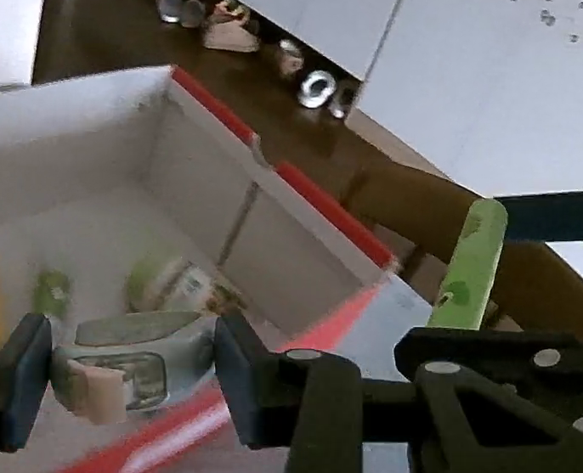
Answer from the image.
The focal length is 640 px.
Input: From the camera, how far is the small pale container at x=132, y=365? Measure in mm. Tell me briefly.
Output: The small pale container at x=132, y=365 appears at a camera distance of 122 mm.
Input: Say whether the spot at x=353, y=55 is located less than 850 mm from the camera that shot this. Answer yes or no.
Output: No
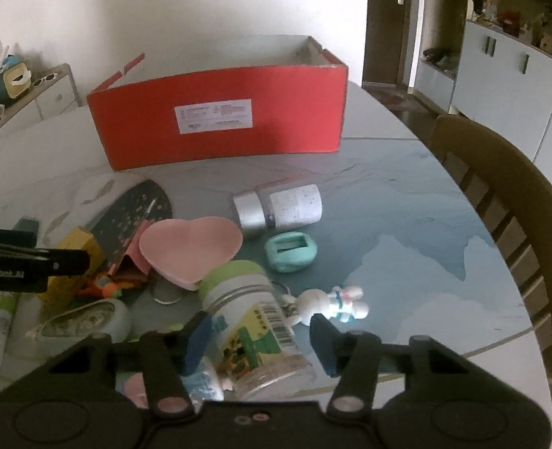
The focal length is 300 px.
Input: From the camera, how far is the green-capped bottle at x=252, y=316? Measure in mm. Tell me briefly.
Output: The green-capped bottle at x=252, y=316 appears at a camera distance of 142 mm.
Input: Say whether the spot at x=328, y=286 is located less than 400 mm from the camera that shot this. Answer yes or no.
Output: Yes
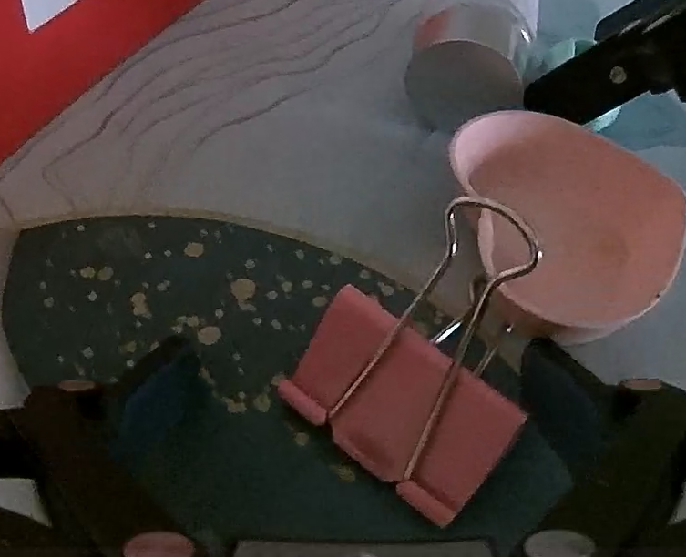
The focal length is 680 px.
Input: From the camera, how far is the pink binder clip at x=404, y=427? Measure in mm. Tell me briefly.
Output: The pink binder clip at x=404, y=427 appears at a camera distance of 144 mm.
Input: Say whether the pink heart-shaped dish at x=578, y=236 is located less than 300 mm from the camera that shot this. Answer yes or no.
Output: Yes
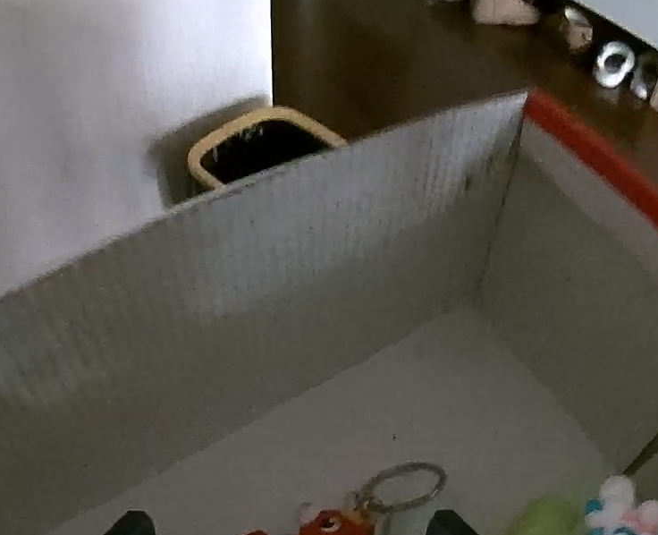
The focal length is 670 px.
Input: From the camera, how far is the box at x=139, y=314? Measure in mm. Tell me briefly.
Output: The box at x=139, y=314 appears at a camera distance of 165 mm.
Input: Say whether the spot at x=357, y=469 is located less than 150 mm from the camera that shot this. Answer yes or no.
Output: No
